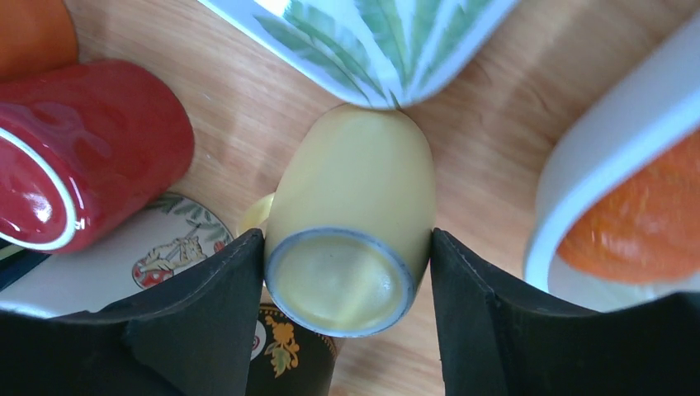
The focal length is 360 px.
Suppose the picture is reflected across a vertical line. Would the orange mug at (x=37, y=32) then sit to the right or left of the pale yellow mug at (x=348, y=210)?
Right.

Sweeping the pale yellow mug at (x=348, y=210) closer to the orange mug at (x=37, y=32): fingers go on which side of the pale yellow mug at (x=348, y=210), right or left, in the camera view?
Right.

Compared with the orange mug at (x=37, y=32), does the pale yellow mug at (x=348, y=210) have more room between it and the photo's top edge?
Yes.

With only the camera's flash as light, would the orange mug at (x=37, y=32) receive more flash light than the pale yellow mug at (x=348, y=210)?
No.

